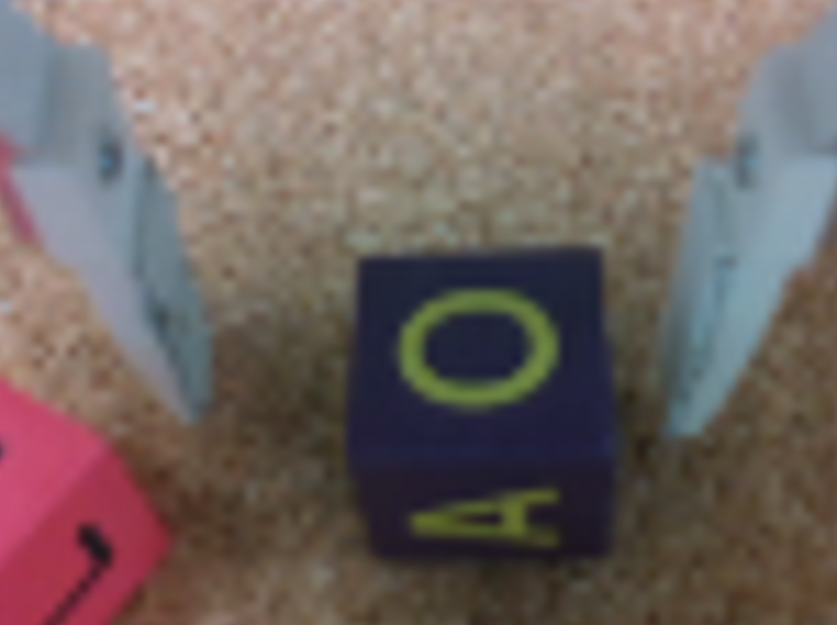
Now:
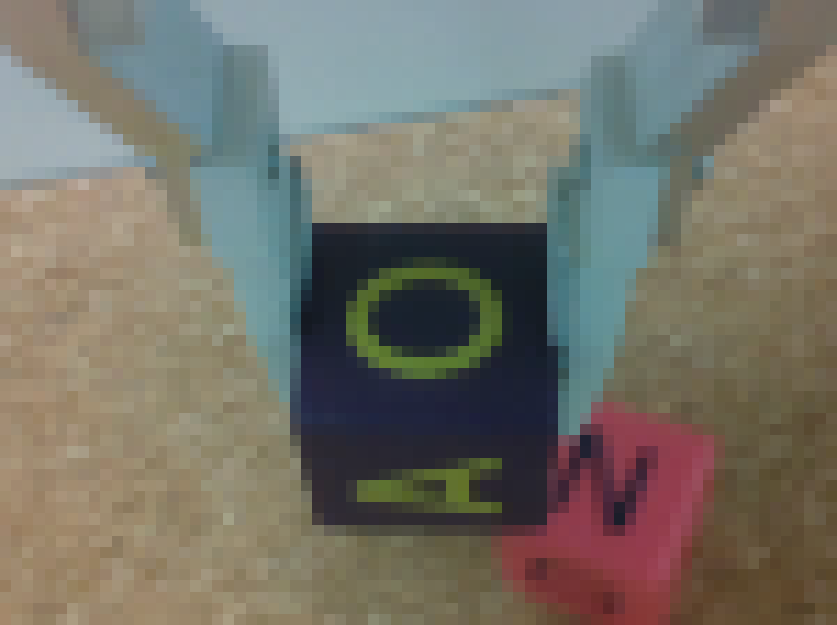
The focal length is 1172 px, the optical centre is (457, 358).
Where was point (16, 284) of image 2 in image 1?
out of view
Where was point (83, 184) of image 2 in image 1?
out of view
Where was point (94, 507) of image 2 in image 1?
out of view
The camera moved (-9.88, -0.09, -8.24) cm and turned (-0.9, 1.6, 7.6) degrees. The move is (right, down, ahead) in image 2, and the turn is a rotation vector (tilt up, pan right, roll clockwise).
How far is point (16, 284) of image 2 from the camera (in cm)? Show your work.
Same point in image 1: out of view, so can't triangulate
Depth by eye ≈ 31.4 cm
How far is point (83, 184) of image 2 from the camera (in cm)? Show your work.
Same point in image 1: out of view, so can't triangulate
Depth by eye ≈ 33.0 cm
